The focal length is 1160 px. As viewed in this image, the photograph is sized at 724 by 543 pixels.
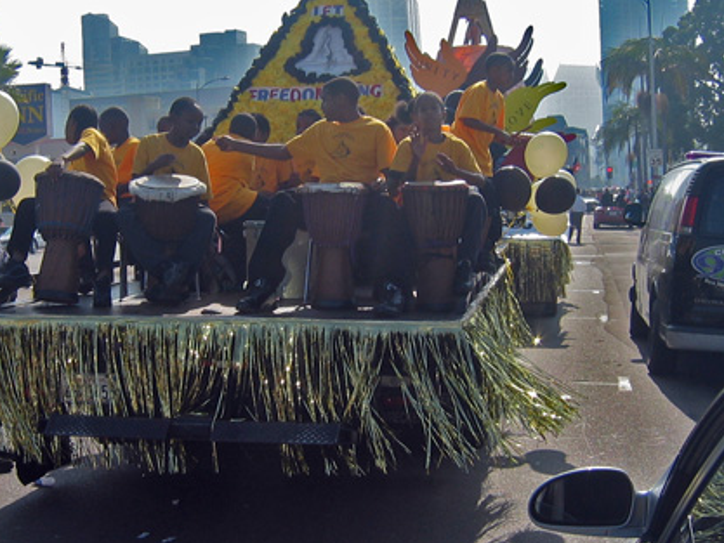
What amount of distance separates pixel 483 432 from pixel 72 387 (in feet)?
6.82

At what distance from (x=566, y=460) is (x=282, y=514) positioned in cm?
212

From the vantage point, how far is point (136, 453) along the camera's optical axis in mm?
6060

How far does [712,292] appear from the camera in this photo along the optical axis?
31.9ft

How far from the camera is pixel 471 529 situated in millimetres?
5855

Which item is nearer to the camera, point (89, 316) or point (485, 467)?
point (89, 316)

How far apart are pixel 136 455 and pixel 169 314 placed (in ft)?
2.60

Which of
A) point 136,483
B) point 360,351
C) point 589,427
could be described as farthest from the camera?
point 589,427

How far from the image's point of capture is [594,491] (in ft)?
8.56

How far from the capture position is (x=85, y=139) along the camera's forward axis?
23.9ft

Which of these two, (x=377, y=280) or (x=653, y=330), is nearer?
(x=377, y=280)

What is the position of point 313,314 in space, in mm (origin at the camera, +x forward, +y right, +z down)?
(5933, -251, 223)

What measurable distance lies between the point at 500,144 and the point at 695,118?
193 feet

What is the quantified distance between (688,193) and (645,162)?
60944mm

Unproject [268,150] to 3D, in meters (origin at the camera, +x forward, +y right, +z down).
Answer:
(7.32, -0.60, -0.77)

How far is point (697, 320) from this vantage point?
9.81 meters

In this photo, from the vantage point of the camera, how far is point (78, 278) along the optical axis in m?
6.40

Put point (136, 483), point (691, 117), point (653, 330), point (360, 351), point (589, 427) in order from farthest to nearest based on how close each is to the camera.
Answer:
point (691, 117) → point (653, 330) → point (589, 427) → point (136, 483) → point (360, 351)

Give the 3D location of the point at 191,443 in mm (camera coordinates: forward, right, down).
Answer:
(6079, -901, 910)

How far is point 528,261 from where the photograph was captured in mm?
14776

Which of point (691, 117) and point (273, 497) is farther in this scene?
point (691, 117)

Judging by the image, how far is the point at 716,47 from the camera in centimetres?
6532

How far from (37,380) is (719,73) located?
6470cm
